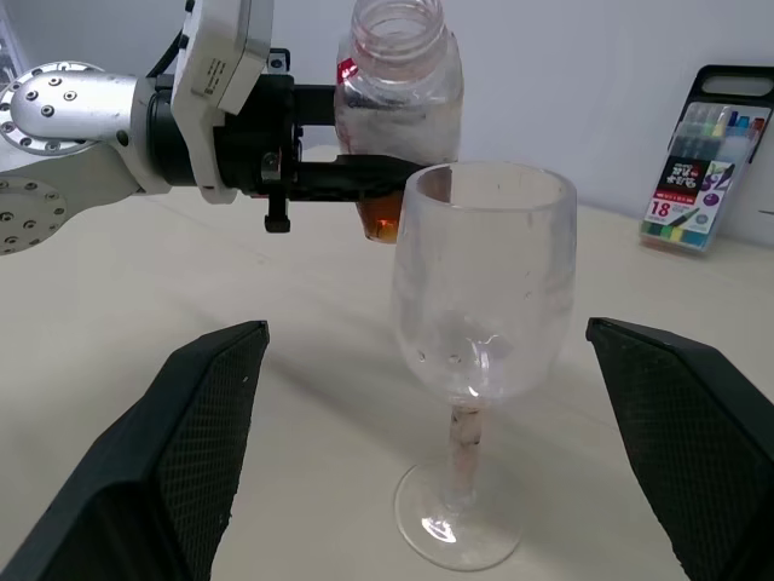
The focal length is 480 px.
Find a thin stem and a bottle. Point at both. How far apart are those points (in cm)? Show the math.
Thin stem: at (466, 418), depth ≈ 22.7 cm
Bottle: at (399, 72), depth ≈ 21.6 cm
Difference in the image plane ≈ 16.4 cm
Depth difference = 22.7 - 21.6 = 1.1 cm
Straight-line distance = √(difference in the image plane² + depth difference²) = √(16.4² + 1.1²) = 16.4 cm
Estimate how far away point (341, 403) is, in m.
0.306
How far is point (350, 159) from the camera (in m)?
0.238
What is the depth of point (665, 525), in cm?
7.5
